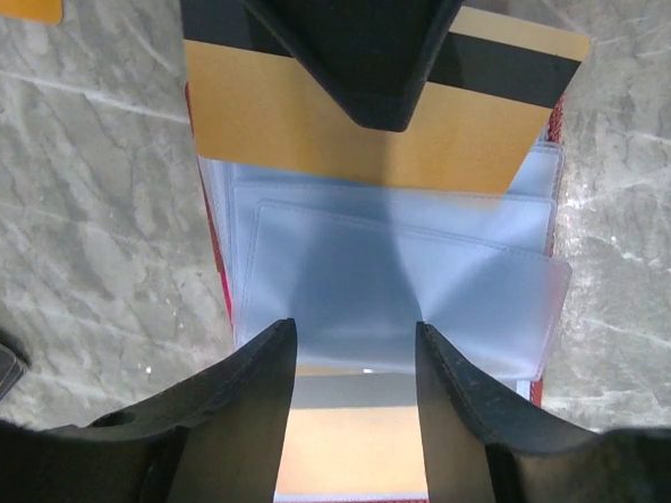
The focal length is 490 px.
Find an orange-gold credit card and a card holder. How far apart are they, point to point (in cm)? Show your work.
Orange-gold credit card: at (271, 121), depth: about 12.0 cm
Card holder: at (350, 274), depth: about 15.1 cm
Difference across the image: about 4.1 cm
Depth difference = 15.1 - 12.0 = 3.1 cm
Total distance = sqrt(difference across the image^2 + depth difference^2) = sqrt(4.1^2 + 3.1^2) = 5.1 cm
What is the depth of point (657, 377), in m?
0.17
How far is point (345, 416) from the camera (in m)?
0.17
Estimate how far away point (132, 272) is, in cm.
16.1
